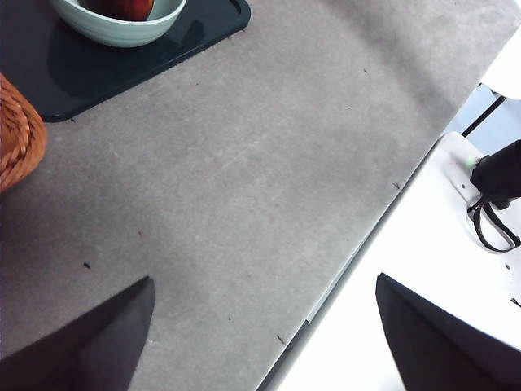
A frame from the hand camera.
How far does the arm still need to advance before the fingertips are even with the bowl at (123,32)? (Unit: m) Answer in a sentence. The approach-axis offset between the TCP and the bowl at (123,32) is 0.211 m.
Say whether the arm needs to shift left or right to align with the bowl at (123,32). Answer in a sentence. Relative to the gripper, the bowl at (123,32) is on the left.
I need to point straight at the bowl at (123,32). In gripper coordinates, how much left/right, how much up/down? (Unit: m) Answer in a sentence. To center the bowl at (123,32) on the tool axis, the gripper moves 0.113 m left and 0.089 m up.
